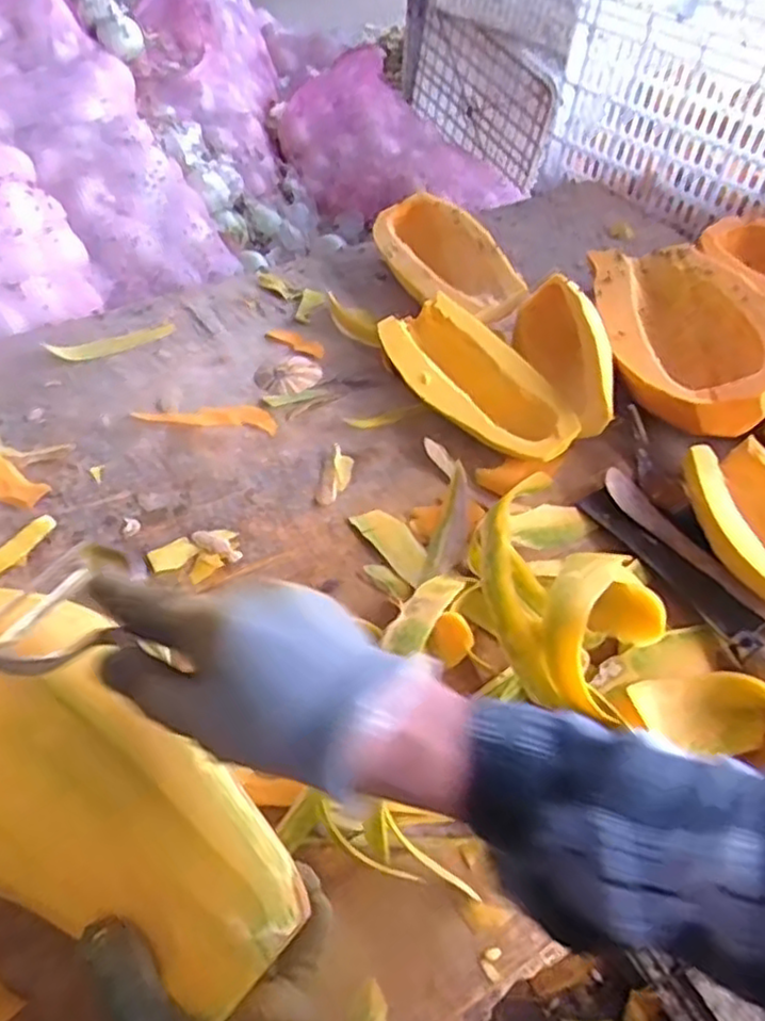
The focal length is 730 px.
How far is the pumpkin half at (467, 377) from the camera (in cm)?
67.0
